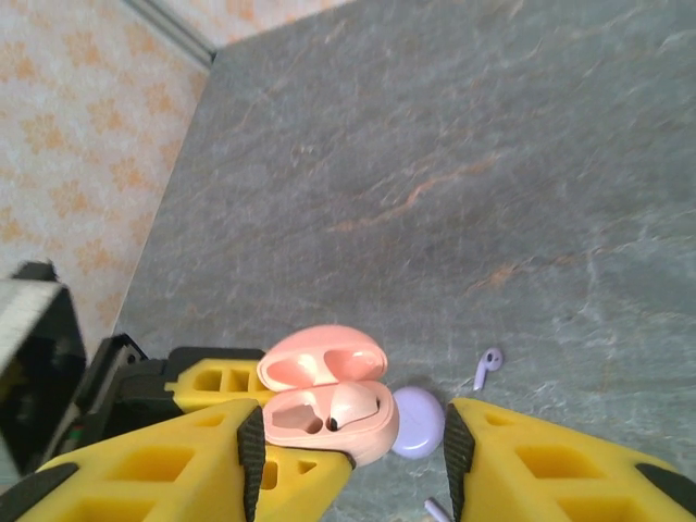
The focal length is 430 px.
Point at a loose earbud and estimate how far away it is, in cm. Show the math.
Location: (488, 364)
Endpoints: (474, 381), (500, 350)
Size in pixels = √((500 − 474)² + (381 − 350)²) = 40 px
Real size ≈ 2.9 cm
Distance = focal length × real size ÷ size in pixels = 430 × 2.9 ÷ 40 = 31.2 cm
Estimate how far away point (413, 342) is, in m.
0.346
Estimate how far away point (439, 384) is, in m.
0.322
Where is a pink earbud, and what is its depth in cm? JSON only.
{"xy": [346, 408], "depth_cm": 14.2}
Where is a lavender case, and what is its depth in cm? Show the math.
Location: (419, 422)
Endpoints: (417, 458), (420, 389)
Size in pixels = √((420 − 417)² + (458 − 389)²) = 69 px
Real size ≈ 4.7 cm
Distance = focal length × real size ÷ size in pixels = 430 × 4.7 ÷ 69 = 29.3 cm
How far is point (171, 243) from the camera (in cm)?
60.8
